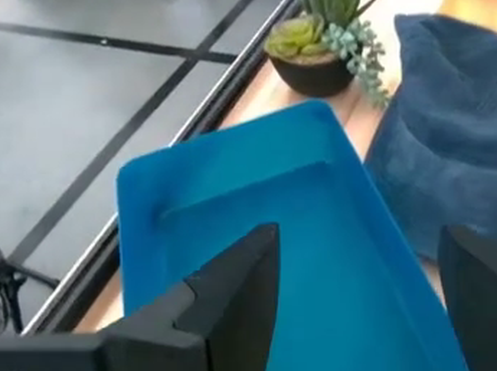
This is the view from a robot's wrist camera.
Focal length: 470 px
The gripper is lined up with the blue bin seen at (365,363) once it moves two centimetres to the right and eighteen centimetres down.
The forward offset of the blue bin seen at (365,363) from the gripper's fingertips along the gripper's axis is sixteen centimetres.
